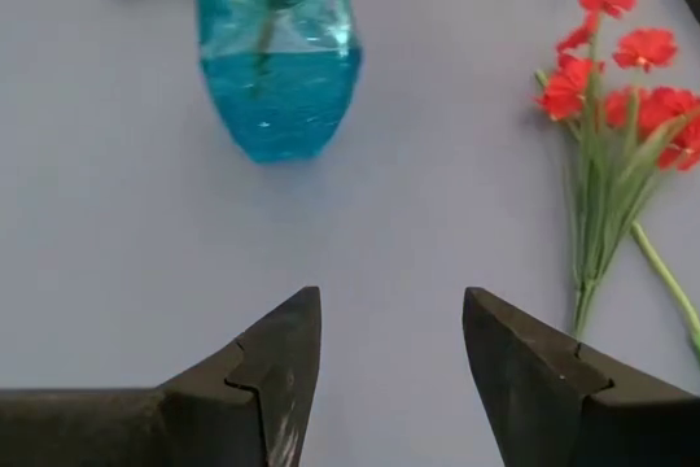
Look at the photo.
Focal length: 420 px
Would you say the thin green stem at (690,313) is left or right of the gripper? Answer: right
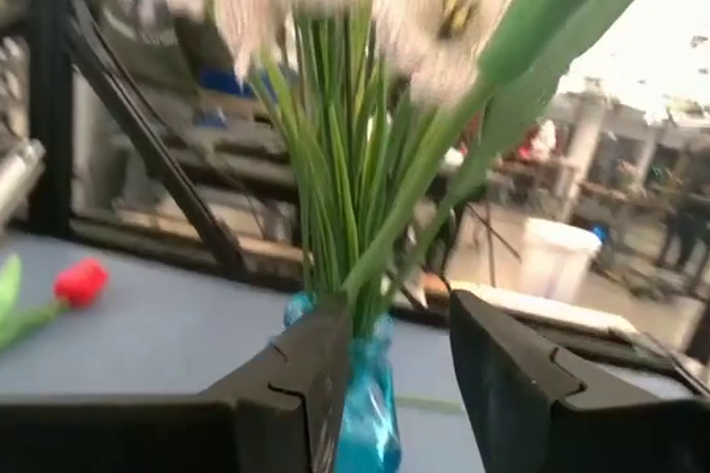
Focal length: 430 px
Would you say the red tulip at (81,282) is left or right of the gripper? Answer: left
